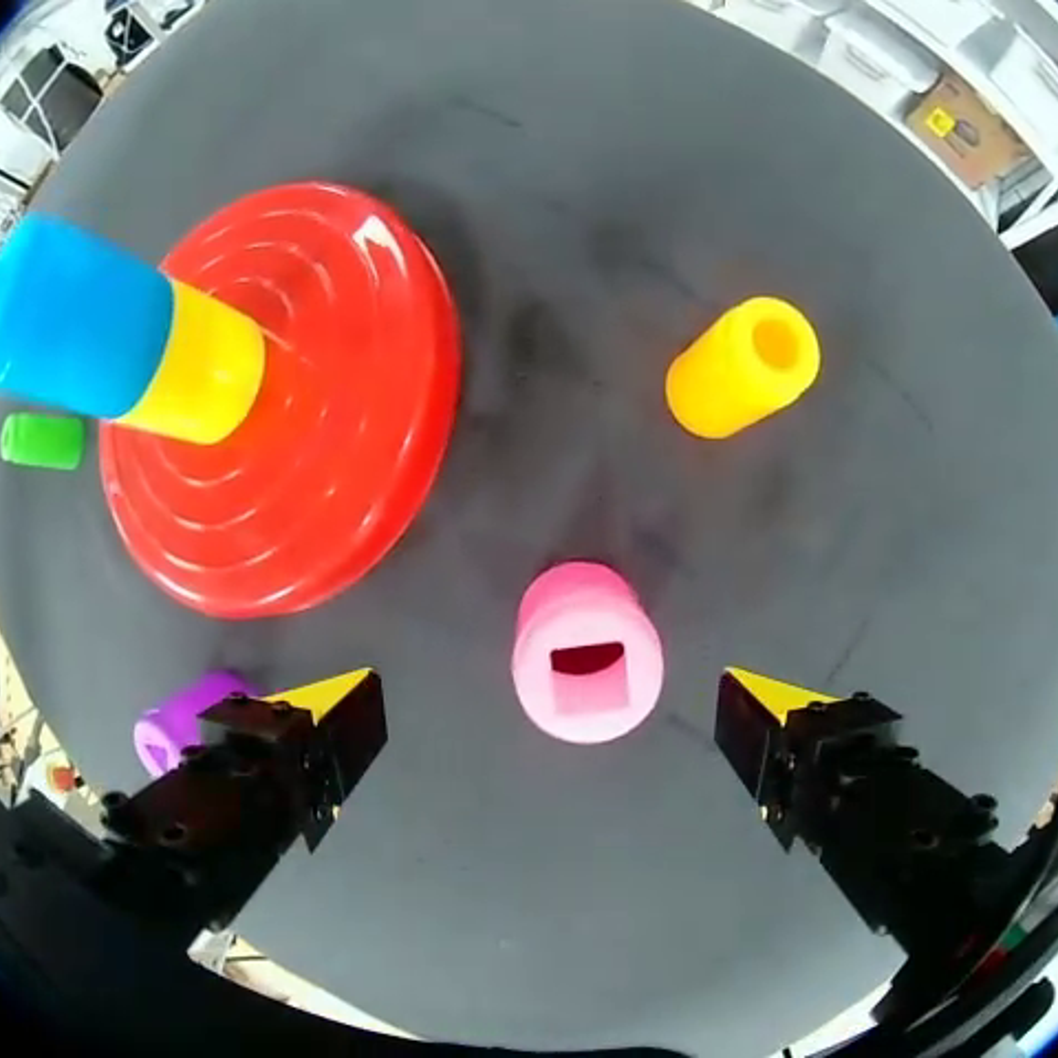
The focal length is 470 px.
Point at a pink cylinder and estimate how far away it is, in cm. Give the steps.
Location: (585, 666)
Edge pixels: (514, 653), (662, 653)
Size in pixels = 662 - 514 = 148 px
Actual size ~ 3.3 cm
Depth = focal length * actual size / size in pixels = 470 * 3.3 / 148 = 10.5 cm
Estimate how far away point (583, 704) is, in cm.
10.2
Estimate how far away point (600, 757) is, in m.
0.155
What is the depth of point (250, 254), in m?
0.127
